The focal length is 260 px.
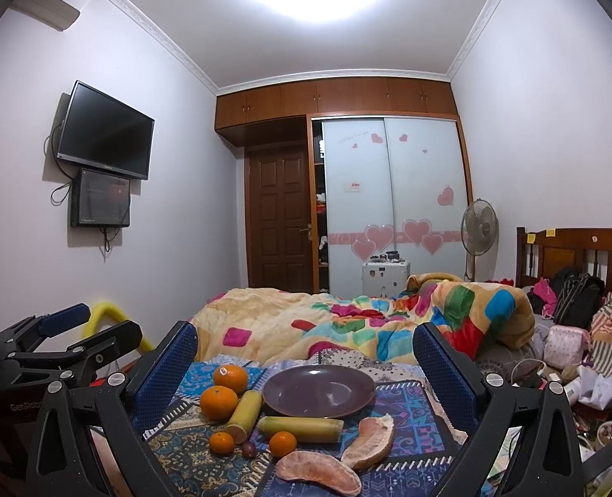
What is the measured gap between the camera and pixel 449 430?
25.7cm

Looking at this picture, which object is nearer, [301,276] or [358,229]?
[358,229]

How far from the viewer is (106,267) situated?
1.140 m

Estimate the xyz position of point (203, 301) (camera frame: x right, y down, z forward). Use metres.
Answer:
(-0.954, 0.497, 2.240)

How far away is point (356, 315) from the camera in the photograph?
3.566 ft

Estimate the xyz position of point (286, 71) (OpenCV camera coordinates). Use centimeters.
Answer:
(-20.0, -184.4, 220.8)

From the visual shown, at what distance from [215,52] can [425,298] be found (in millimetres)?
2511

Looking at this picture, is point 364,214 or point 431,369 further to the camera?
point 364,214

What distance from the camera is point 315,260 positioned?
7.692ft

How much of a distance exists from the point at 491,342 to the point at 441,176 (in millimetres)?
1981

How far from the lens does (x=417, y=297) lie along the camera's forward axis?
3.754ft

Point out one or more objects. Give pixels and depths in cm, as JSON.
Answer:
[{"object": "small dark fruit", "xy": [249, 449], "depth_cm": 24.5}, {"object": "empty purple plate", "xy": [319, 389], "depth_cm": 42.1}]

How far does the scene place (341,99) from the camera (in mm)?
2241

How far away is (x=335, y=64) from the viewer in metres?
2.090

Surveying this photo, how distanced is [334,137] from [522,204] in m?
1.775

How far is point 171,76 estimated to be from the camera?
1602 millimetres

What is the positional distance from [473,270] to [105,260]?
275.6 cm
